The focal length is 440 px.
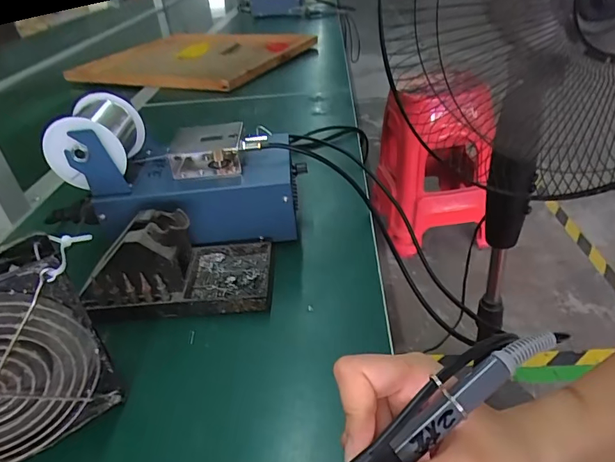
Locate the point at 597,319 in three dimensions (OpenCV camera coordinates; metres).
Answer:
(0.856, 0.259, 1.310)

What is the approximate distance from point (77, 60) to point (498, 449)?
1.19 meters

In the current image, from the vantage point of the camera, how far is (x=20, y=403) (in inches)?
9.98

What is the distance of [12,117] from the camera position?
1.16m

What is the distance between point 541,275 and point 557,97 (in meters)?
1.14

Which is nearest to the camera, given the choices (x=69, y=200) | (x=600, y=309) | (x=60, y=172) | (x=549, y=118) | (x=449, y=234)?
(x=60, y=172)

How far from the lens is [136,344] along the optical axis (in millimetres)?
339

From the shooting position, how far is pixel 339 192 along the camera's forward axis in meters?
0.48

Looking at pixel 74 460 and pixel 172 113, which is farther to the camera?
pixel 172 113

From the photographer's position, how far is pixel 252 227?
0.42 meters

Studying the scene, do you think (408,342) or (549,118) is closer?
(549,118)

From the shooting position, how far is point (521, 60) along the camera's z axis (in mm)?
514

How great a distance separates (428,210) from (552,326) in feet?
1.67

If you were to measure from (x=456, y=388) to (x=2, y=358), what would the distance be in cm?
23.3

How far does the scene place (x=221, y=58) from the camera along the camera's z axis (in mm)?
1198

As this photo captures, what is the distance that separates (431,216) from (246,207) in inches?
47.70

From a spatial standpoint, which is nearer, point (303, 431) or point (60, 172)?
point (303, 431)

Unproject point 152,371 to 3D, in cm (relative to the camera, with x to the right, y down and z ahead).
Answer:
(-11.1, 10.0, 31.7)

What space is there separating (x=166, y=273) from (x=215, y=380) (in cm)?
9.6

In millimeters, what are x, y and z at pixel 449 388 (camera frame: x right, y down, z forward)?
(65, 72, 204)

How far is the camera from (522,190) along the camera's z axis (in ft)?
2.08

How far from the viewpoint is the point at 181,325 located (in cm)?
35.4

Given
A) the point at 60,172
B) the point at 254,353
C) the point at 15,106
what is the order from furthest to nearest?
the point at 15,106 > the point at 60,172 > the point at 254,353
